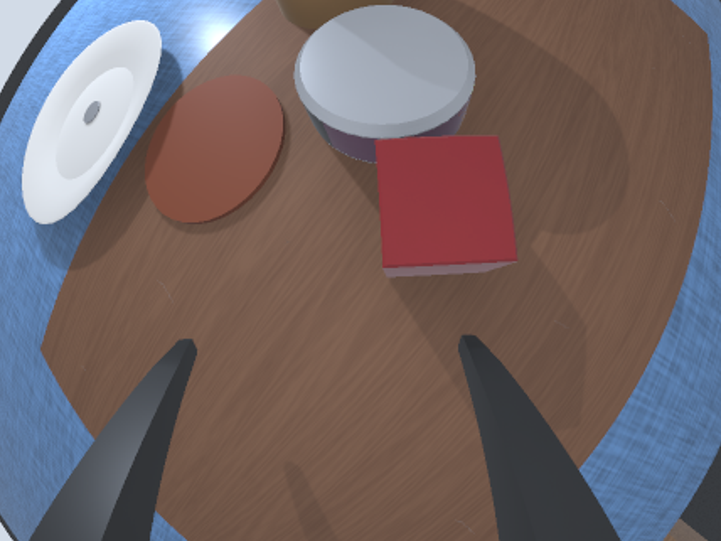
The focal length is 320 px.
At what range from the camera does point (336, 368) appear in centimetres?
14.8

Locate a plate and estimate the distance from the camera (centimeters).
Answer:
[78, 140], 18.3 centimeters

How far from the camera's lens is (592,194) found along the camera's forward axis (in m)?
0.14

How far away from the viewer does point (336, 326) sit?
0.491ft

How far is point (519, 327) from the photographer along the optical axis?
0.14m

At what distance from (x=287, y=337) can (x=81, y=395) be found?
0.602 ft

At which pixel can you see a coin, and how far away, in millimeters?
[91,112], 182 millimeters

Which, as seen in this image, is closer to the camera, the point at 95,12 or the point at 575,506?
the point at 575,506

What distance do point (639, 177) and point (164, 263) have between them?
285mm

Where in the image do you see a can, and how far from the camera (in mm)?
[384, 78], 121 mm

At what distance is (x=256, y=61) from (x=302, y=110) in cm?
5.7

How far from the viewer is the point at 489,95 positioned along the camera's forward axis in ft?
0.49

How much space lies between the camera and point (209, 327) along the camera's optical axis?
6.18 inches

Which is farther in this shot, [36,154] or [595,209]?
[36,154]

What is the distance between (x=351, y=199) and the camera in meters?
0.15

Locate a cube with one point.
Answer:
(443,206)

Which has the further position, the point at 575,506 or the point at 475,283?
the point at 475,283

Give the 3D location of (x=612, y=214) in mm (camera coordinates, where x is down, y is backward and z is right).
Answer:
(-29, -138, 138)

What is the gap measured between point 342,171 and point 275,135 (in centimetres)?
4.3

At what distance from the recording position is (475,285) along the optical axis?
0.14 meters

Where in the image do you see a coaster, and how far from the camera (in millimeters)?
[214,149], 162 millimeters

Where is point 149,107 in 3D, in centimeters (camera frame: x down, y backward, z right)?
(-11.9, -17.9, -15.2)
